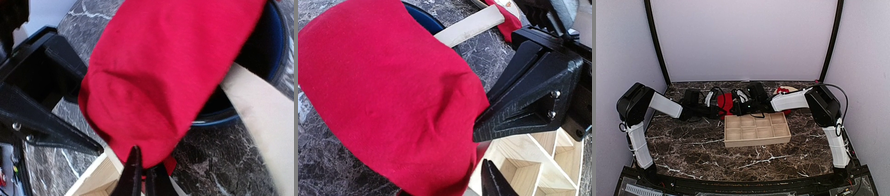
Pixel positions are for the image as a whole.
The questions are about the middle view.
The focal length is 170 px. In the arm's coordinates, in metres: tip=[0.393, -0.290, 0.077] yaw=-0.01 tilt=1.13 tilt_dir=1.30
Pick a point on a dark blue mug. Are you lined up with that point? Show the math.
Dark blue mug: pixel (424, 17)
Where the gripper would land, going straight down: (422, 174)
Offset right in the picture ≈ -0.037 m
Offset up in the picture ≈ 0.091 m
Picture right, in the arm's axes = (cos(yaw), sin(yaw)) = (cos(-0.01), sin(-0.01)) = (1.000, -0.010)
Picture up, in the arm's axes = (-sin(yaw), cos(yaw)) = (0.010, 1.000)
Move = offset right × picture right + offset up × picture up = -0.037 × (1.000, -0.010) + 0.091 × (0.010, 1.000) = (-0.036, 0.091) m
Goal = tip + move = (0.393, -0.290) + (-0.036, 0.091) = (0.357, -0.199) m
Distance to move = √((-0.036)² + 0.091²) = 0.098 m
Lined up (within 0.02 m)? 0.098 ≥ 0.02, so no
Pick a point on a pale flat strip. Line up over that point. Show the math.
Pale flat strip: pixel (469, 25)
Where the gripper would land, going straight down: (422, 174)
Offset right in the picture ≈ -0.010 m (measured in the arm's xy plane; from this camera angle, the point appears right of the landing spot)
Offset up in the picture ≈ 0.079 m
Picture right, in the arm's axes = (cos(yaw), sin(yaw)) = (cos(-0.01), sin(-0.01)) = (1.000, -0.010)
Picture up, in the arm's axes = (-sin(yaw), cos(yaw)) = (0.010, 1.000)
Move = offset right × picture right + offset up × picture up = -0.010 × (1.000, -0.010) + 0.079 × (0.010, 1.000) = (-0.009, 0.079) m
Goal = tip + move = (0.393, -0.290) + (-0.009, 0.079) = (0.384, -0.211) m
Distance to move = √((-0.009)² + 0.079²) = 0.080 m
Lined up already (within 0.02 m)? 0.080 ≥ 0.02, so no
